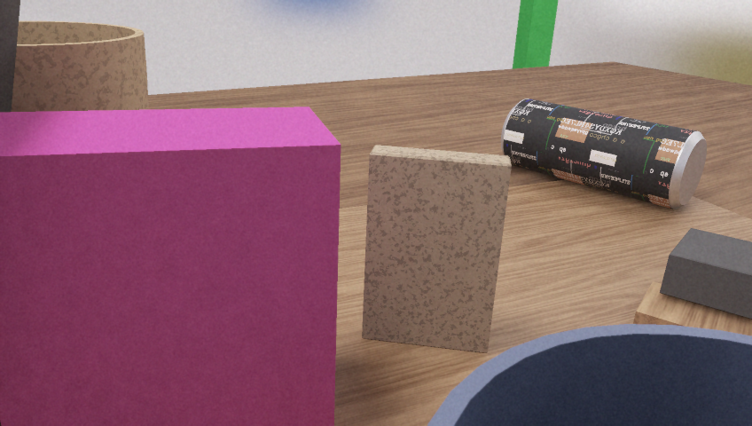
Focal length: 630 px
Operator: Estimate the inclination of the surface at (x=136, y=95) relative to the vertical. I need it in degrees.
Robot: Around 2°
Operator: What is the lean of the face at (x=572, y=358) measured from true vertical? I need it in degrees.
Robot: Around 0°
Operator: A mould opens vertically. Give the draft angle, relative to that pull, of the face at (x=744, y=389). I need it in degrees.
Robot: Around 0°
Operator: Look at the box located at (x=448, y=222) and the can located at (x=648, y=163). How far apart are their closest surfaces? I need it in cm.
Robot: Around 20.6 cm
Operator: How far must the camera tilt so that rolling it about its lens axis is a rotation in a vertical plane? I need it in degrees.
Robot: Around 22°
